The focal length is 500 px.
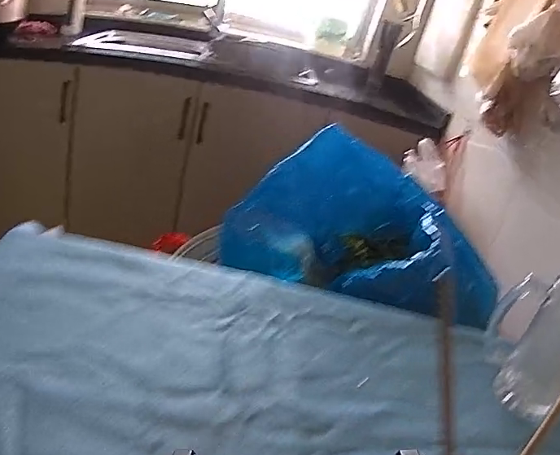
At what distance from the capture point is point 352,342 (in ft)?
1.695

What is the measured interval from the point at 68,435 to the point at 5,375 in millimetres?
84

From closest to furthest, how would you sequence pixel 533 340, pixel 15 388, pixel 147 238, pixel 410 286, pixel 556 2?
pixel 15 388 < pixel 533 340 < pixel 410 286 < pixel 556 2 < pixel 147 238

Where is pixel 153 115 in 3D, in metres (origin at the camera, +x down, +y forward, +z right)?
(-0.338, 1.410, -0.365)

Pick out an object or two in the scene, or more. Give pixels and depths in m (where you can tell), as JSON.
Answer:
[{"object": "glass mug", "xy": [547, 352]}, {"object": "blue cloth", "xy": [75, 376], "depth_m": 0.379}]

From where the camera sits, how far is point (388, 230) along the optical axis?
0.852 m

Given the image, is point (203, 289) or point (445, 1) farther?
point (445, 1)

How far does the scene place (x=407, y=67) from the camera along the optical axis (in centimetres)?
180.6

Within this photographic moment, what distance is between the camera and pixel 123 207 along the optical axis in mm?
1541

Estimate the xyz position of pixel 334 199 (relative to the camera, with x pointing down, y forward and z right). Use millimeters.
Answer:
(-48, 822, 90)

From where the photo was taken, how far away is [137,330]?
450mm

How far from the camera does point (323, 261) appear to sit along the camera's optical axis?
0.836 metres

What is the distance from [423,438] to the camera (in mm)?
414

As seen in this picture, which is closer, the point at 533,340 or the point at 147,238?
the point at 533,340

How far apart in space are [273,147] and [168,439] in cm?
118.5

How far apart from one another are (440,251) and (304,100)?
85.5 centimetres

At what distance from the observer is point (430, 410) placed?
0.451 meters

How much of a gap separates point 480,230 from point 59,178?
1234 mm
